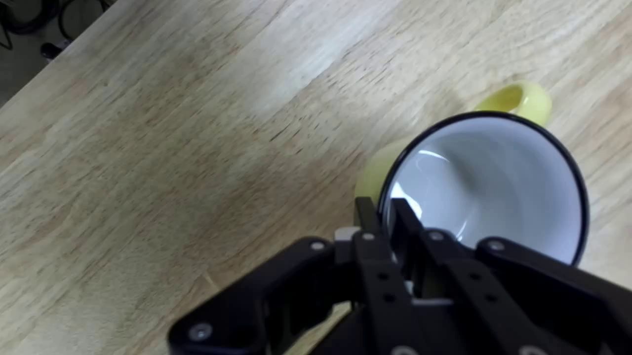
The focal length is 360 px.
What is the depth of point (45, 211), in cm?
26.2
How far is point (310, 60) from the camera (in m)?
0.25
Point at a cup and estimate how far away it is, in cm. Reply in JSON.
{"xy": [484, 174], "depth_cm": 20.0}
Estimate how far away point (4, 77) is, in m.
0.95
